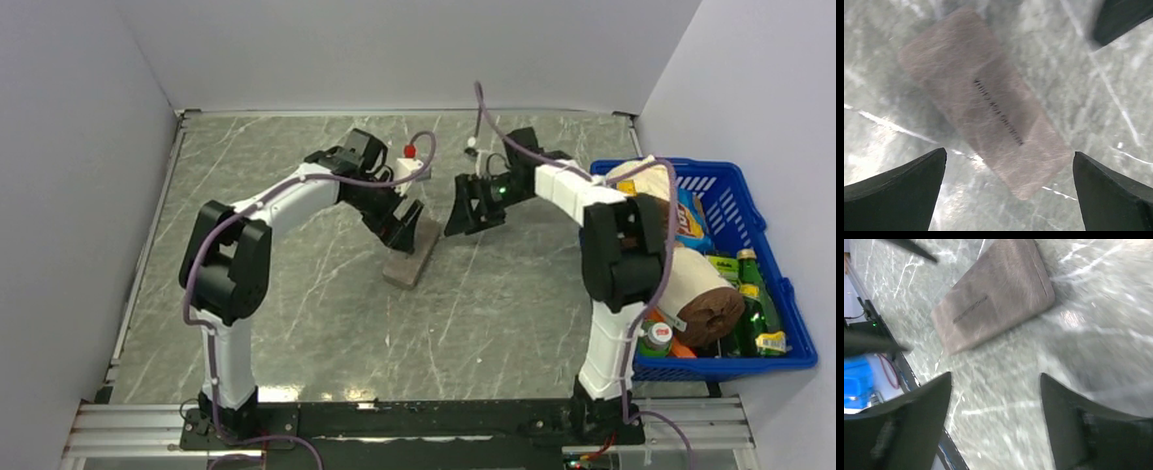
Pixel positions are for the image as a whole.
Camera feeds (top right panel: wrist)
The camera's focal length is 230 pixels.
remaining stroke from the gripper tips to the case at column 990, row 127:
3.3 cm
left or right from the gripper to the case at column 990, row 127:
left
